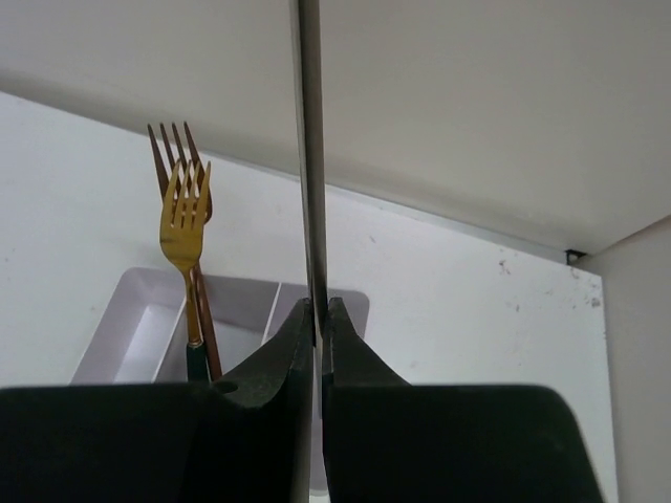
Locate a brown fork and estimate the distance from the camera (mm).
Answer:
[207,327], 243 mm

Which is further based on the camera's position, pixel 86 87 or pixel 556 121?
pixel 86 87

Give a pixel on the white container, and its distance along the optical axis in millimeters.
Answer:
[236, 294], 251 millimeters

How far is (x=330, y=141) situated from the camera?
36.1 centimetres

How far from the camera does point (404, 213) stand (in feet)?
1.319

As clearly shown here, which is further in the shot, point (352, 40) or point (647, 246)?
point (647, 246)

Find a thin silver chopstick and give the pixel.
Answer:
(311, 157)

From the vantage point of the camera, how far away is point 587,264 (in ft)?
1.425

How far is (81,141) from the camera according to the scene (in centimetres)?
36.1

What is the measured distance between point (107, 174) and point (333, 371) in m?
0.348

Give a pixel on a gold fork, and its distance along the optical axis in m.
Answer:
(186,210), 0.213 m

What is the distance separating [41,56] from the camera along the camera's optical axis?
1.098 ft

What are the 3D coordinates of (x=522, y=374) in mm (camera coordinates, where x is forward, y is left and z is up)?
(356, -160, -104)

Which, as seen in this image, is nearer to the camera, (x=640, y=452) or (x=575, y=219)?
(x=640, y=452)

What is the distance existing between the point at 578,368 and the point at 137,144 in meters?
0.445

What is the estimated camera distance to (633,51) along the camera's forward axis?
0.783 ft

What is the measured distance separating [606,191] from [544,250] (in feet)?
0.320

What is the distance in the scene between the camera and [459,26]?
0.246m

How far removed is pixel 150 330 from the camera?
1.005ft

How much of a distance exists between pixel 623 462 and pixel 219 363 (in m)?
0.337

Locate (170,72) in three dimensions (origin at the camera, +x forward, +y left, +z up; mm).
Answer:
(323, 132, 143)
